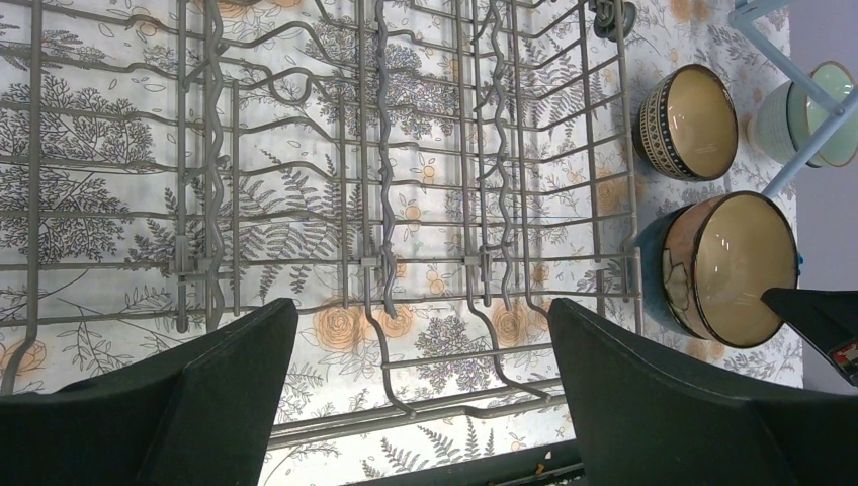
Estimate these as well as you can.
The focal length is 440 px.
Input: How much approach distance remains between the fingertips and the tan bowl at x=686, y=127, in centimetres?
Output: about 30.7 cm
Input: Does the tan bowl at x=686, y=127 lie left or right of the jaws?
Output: right
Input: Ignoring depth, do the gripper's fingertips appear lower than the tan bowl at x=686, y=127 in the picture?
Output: yes
